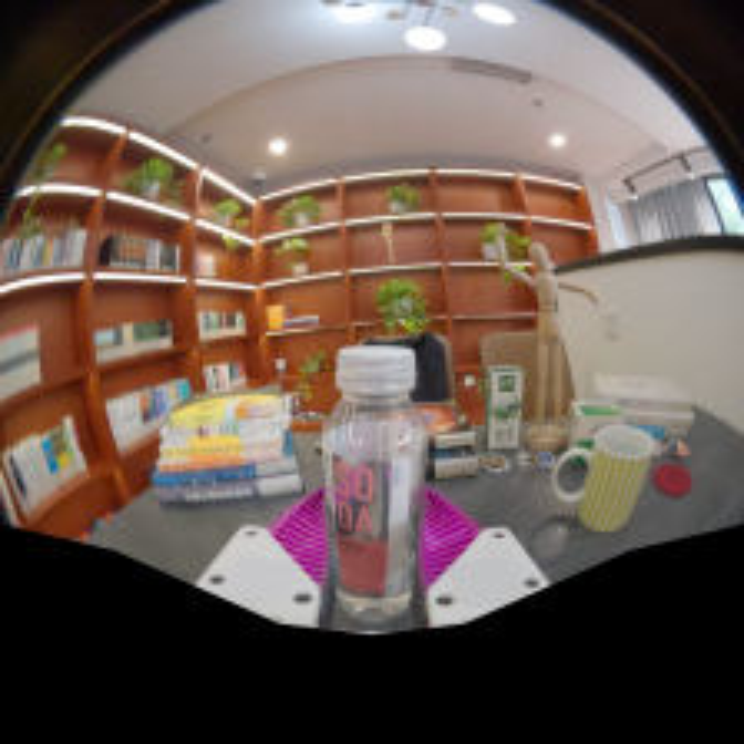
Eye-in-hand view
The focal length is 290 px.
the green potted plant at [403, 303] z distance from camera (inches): 87.3
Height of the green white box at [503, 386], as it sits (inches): 5.1
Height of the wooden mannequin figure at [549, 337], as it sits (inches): 12.0
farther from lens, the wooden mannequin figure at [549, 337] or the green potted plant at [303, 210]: green potted plant
